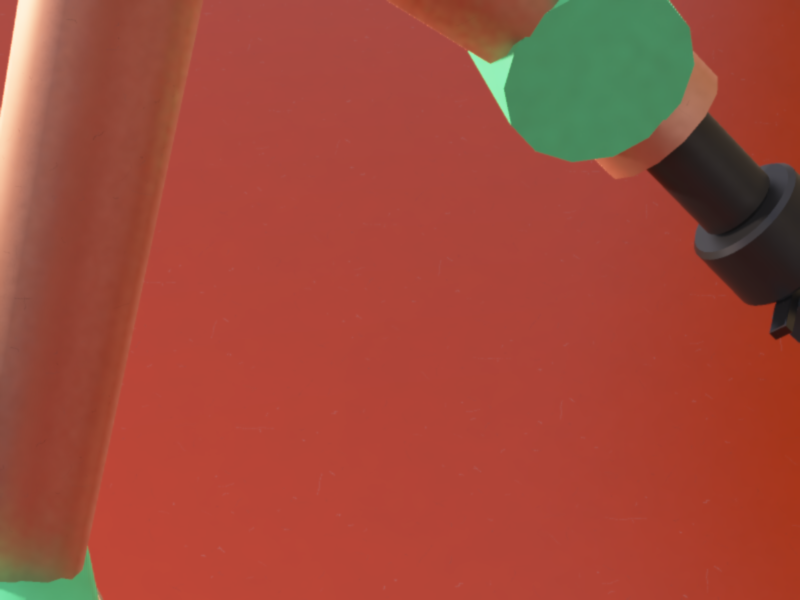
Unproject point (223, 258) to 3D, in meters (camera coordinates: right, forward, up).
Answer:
(-0.234, 2.705, 0.055)

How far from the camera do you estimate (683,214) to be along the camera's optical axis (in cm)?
281.7

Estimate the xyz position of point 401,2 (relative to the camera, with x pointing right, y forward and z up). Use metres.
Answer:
(0.001, 0.862, 0.126)

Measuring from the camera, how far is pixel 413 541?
7.487ft

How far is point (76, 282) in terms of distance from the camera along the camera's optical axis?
0.83 metres

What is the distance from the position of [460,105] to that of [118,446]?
35.02 inches

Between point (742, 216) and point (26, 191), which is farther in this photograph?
point (742, 216)

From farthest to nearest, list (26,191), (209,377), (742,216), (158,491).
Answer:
(209,377), (158,491), (742,216), (26,191)

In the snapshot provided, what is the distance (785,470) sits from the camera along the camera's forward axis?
2395 mm

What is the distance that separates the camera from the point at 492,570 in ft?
7.38

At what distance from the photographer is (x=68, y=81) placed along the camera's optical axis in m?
0.78

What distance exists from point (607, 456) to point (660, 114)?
149.7cm

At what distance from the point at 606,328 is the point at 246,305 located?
1.516ft

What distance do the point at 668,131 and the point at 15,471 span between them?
1.094 ft

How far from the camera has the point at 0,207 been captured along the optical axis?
0.82m

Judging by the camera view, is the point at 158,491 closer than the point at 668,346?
Yes

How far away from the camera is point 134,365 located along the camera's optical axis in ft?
8.27

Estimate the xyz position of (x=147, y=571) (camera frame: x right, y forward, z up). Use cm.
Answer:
(-27.6, 223.3, -29.7)

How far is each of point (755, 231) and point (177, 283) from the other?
1.75 meters

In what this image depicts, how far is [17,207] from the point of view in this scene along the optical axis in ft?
2.67

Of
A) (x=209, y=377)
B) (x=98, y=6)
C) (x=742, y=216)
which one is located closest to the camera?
(x=98, y=6)

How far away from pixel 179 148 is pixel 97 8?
7.120 ft
